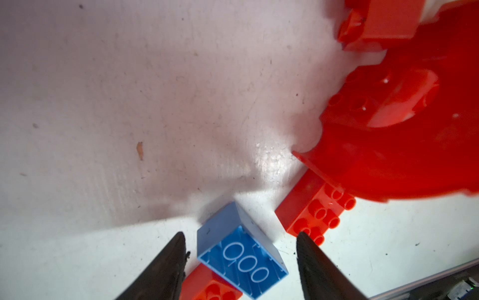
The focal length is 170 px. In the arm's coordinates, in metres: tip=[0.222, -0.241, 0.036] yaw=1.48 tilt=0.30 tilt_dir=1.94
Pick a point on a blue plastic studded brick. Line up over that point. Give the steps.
Blue plastic studded brick: at (240, 256)
Going straight down, the gripper lands at: (240, 242)
Offset right in the image ≈ 0.001 m
Offset up in the image ≈ -0.010 m
Image right, in the arm's axes = (cos(yaw), sin(yaw)) = (cos(1.48), sin(1.48)) = (0.091, 0.996)
Image up, in the arm's axes = (-sin(yaw), cos(yaw)) = (-0.996, 0.091)
Move = offset right · image right + offset up · image up = 0.001 · (0.091, 0.996) + (-0.010) · (-0.996, 0.091) = (0.010, 0.000) m
Goal = tip + move = (0.222, -0.241) + (0.010, 0.000) = (0.232, -0.241) m
Length of the move = √(0.010² + 0.000²) = 0.010 m
Lined up already (within 0.02 m)? 0.010 < 0.02, so yes
